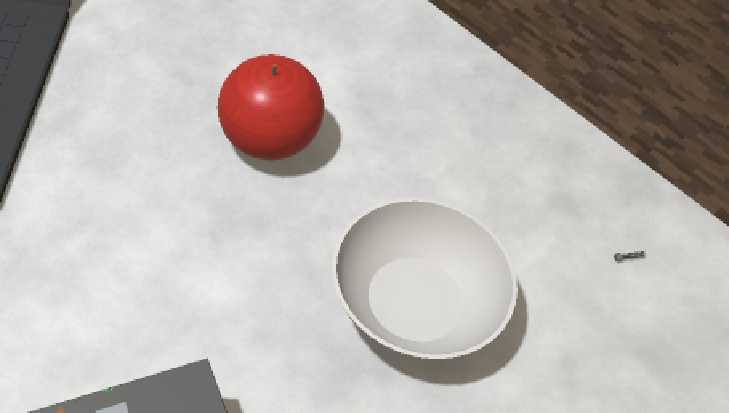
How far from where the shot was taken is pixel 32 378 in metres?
0.66

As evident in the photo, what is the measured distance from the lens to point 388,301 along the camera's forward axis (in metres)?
0.73

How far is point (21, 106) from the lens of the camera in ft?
2.54

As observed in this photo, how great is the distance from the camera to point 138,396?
0.60 metres

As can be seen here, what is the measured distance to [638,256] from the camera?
30.87 inches

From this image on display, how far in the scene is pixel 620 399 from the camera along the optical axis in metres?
0.72

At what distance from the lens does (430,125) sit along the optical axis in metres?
0.83
